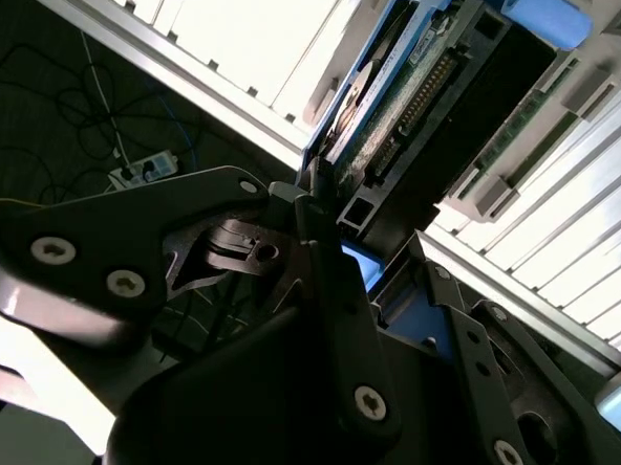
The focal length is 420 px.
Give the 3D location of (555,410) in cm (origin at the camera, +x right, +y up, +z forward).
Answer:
(5.7, -4.1, 9.5)

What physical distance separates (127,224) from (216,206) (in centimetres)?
2.3

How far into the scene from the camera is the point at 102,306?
0.064m

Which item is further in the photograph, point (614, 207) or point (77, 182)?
point (77, 182)

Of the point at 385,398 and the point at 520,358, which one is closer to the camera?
the point at 385,398

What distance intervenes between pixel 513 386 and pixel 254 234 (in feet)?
0.251

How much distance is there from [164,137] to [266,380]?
1.333m

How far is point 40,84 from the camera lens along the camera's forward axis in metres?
1.226

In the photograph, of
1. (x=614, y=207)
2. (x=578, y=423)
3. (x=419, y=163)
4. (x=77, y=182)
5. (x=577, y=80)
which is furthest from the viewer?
(x=77, y=182)

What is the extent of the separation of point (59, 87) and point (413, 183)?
4.625ft

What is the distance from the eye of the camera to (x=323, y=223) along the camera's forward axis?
0.113 m

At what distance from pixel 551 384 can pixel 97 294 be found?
0.102 meters

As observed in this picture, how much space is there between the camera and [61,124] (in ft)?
4.212

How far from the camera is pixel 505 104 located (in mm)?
114

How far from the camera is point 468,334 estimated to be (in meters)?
0.098

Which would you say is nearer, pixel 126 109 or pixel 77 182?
pixel 126 109

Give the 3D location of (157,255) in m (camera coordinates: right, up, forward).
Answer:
(-0.028, -0.004, 0.078)

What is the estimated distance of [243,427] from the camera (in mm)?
61

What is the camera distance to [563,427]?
9.1cm

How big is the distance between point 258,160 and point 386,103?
118.8cm

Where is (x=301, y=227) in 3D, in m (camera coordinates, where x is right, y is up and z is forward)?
(-0.002, 0.001, 0.107)

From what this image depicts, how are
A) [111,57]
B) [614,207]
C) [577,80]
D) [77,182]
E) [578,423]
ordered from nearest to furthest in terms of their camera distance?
[578,423] < [577,80] < [614,207] < [111,57] < [77,182]

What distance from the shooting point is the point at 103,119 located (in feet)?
4.165
